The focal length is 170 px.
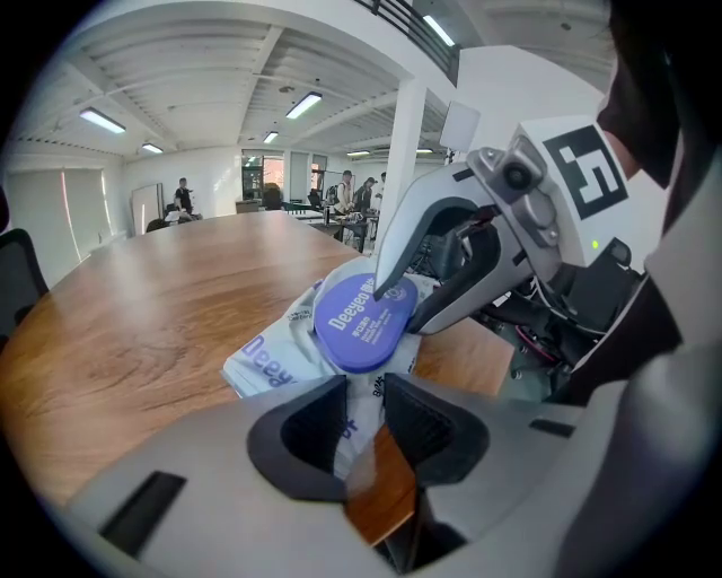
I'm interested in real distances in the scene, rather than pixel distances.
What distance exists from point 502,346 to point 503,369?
0.124ft

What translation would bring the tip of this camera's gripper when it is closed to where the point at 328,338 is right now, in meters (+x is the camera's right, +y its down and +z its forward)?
(-0.031, -0.021, 0.001)

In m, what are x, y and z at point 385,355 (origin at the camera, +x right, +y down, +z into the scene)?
(0.015, 0.045, 0.112)

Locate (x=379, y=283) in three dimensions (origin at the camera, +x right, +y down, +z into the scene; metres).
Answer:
(0.011, -0.004, 0.119)

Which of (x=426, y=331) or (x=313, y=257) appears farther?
(x=313, y=257)

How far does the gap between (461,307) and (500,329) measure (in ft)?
6.263

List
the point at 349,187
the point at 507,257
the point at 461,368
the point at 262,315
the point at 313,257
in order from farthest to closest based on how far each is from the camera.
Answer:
the point at 349,187 → the point at 313,257 → the point at 262,315 → the point at 461,368 → the point at 507,257

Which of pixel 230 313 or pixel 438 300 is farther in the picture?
pixel 230 313

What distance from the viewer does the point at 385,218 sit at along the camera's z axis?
2047 mm

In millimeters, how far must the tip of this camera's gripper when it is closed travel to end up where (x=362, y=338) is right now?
22

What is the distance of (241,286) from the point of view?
192 mm

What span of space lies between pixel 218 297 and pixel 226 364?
0.116m

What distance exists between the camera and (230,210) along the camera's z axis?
4.004 metres

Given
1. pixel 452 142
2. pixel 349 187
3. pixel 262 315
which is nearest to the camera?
pixel 262 315

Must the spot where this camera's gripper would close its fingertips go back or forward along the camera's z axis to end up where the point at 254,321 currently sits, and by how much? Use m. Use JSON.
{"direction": "forward", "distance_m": 0.038}

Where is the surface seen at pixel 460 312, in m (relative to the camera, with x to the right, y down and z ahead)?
(0.066, 0.015, 0.107)

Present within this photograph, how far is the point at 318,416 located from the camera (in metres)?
0.072

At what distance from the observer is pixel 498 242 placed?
0.098m

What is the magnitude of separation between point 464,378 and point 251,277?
27.6 centimetres

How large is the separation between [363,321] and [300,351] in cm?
5.0

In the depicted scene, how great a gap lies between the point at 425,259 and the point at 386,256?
75.87 inches

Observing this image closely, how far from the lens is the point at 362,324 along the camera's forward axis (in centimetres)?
12.4

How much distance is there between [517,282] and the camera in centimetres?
9.6

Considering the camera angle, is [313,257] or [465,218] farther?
[313,257]

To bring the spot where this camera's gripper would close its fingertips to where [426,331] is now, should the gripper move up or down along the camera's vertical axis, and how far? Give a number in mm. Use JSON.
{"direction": "up", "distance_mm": 24}

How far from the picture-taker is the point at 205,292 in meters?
0.169

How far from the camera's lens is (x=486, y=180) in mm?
91
